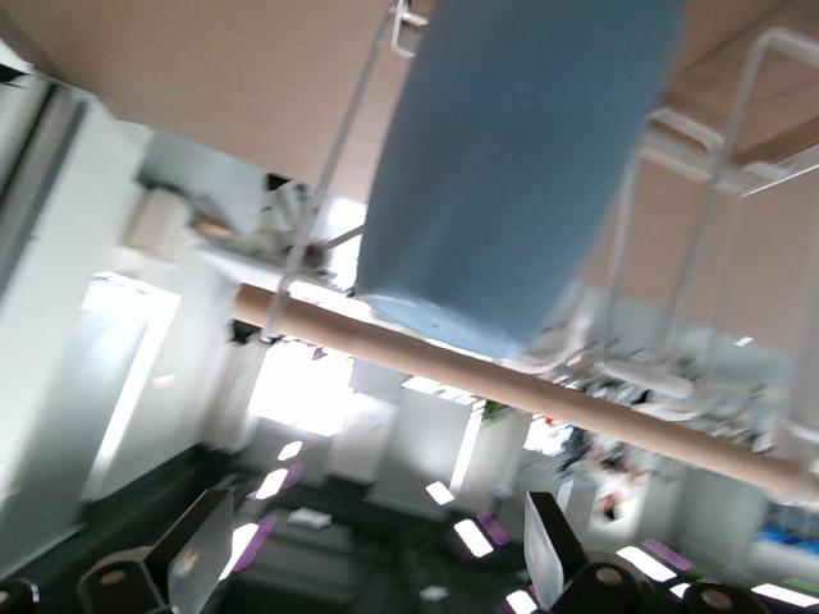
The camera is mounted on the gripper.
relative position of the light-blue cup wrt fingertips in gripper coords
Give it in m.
right 0.035, up 0.101 and back 0.032
